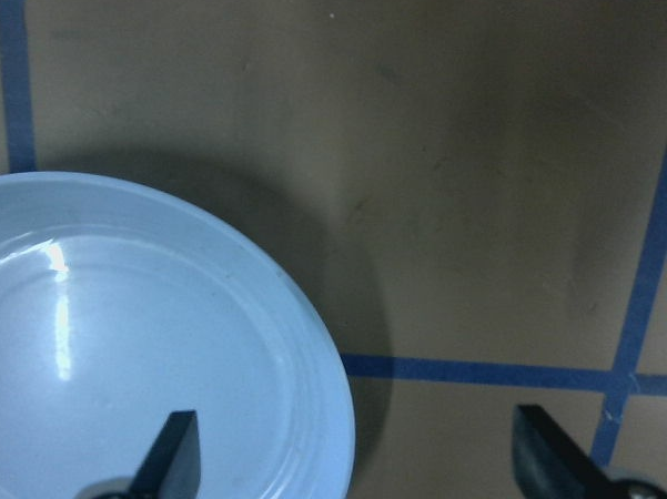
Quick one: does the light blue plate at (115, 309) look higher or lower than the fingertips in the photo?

In the photo, the light blue plate at (115, 309) appears higher than the fingertips.

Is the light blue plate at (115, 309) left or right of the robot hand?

Confirmed: left.

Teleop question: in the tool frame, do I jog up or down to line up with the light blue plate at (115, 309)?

Go up.

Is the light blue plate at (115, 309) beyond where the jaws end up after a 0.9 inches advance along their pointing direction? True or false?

true

